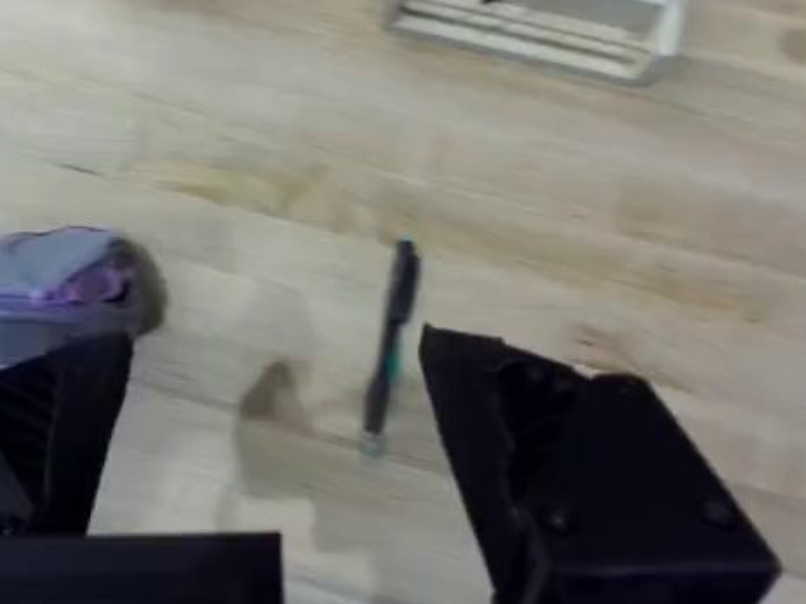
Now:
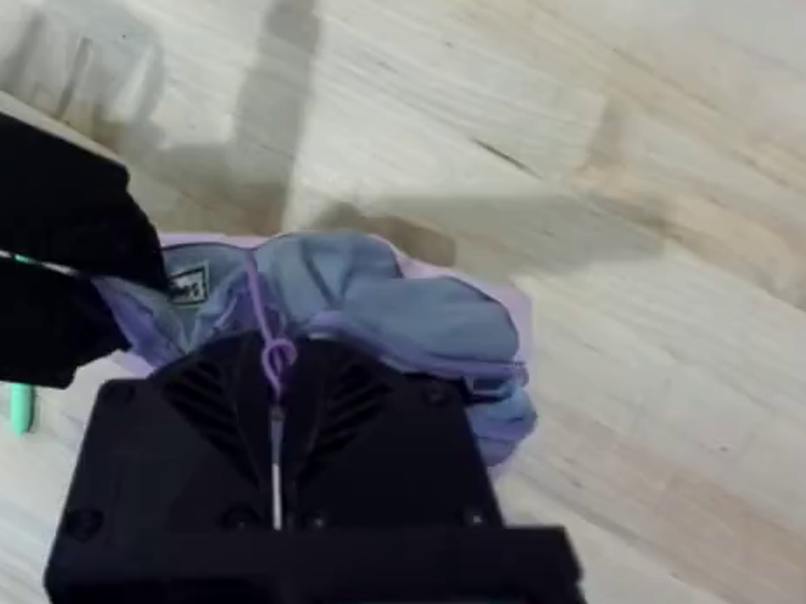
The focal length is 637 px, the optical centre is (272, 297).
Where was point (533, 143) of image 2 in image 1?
[99, 158]
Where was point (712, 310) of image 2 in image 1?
[236, 234]
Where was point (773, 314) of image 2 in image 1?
[273, 227]
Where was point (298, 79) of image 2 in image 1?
out of view
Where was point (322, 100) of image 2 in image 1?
out of view
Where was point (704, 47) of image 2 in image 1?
[186, 81]
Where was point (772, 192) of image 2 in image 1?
[249, 153]
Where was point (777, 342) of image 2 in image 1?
[281, 244]
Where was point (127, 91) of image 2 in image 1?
out of view
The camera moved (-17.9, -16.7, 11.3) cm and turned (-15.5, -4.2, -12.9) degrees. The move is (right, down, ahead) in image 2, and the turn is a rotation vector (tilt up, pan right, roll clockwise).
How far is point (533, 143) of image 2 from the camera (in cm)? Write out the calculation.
Match in image 1: (99, 158)
Lens distortion: small
Corrected for the turn = (99, 158) rotated by (15.5, 4.2, 12.9) degrees = (191, -69)
Shift in x = 191 - 533 = -342 px
Pixels from centre = 191 - 272 = -81 px
Depth = (focal length * move right - pixels from centre * move ahead) / shift = (637 * (-17.9) - (-81) * 11.3) / (-342) = (-11402.3 - (-915.3)) / (-342) = -10487 / (-342) = 30.7 cm
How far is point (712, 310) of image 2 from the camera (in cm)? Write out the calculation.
Match in image 1: (236, 234)
Lens distortion: small
Corrected for the turn = (236, 234) rotated by (15.5, 4.2, 12.9) degrees = (318, 50)
Shift in x = 318 - 712 = -394 px
Pixels from centre = 318 - 272 = 46 px
Depth = (focal length * move right - pixels from centre * move ahead) / shift = (637 * (-17.9) - 46 * 11.3) / (-394) = (-11402.3 - 519.8) / (-394) = -11922.1 / (-394) = 30.3 cm
